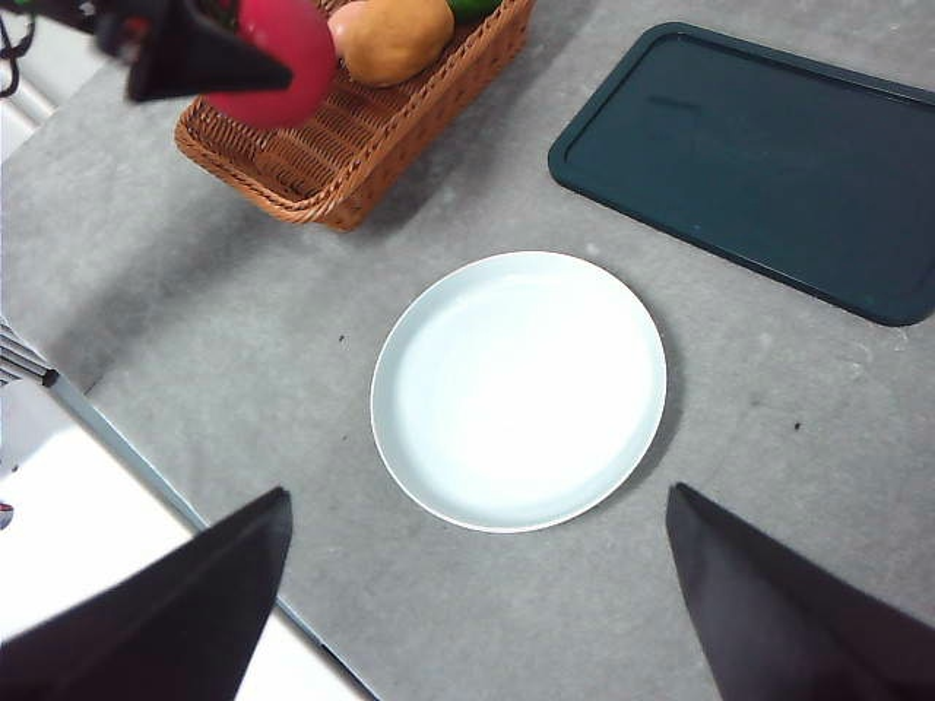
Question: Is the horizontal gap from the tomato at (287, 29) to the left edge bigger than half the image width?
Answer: no

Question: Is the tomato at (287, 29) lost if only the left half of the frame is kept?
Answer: no

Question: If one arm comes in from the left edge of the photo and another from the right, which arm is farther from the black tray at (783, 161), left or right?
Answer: left

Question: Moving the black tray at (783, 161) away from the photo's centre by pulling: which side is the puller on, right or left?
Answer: right

